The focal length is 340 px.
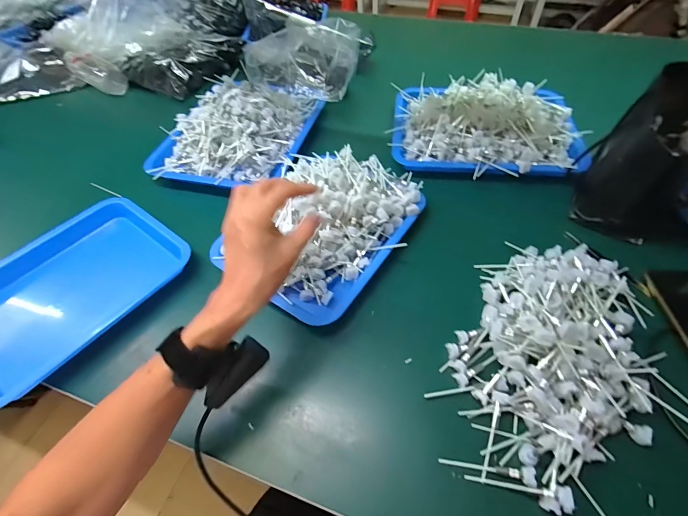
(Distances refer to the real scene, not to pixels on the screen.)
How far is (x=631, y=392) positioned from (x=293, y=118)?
0.693 m

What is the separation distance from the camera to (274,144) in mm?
653

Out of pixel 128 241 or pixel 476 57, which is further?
pixel 476 57

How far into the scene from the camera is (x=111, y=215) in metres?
0.580

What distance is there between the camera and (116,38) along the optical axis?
3.291 ft

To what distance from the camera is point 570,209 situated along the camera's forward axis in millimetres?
520

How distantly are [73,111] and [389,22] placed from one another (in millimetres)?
1916

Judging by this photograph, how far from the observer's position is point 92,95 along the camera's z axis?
0.868 meters

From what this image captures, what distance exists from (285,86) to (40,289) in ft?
1.897

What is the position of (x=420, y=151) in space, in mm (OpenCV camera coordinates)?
(137, -190, 603)

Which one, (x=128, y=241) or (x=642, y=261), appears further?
(x=128, y=241)

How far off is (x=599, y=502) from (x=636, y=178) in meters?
0.362

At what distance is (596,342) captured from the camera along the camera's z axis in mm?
376

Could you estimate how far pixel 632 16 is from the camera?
1.956 m

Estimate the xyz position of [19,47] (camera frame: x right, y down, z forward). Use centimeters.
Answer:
(-94.8, -61.6, 102.4)

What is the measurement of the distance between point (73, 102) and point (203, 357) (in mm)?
917

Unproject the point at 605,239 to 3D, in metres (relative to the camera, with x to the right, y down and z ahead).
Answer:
(0.395, -0.028, 0.498)

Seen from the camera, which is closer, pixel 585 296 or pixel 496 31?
pixel 585 296

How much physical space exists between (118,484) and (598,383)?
452 mm

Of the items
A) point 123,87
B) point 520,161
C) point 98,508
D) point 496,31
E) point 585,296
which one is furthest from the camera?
point 496,31

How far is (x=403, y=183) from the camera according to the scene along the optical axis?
526mm

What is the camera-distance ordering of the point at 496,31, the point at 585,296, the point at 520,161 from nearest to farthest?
the point at 585,296, the point at 520,161, the point at 496,31

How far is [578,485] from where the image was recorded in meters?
0.309
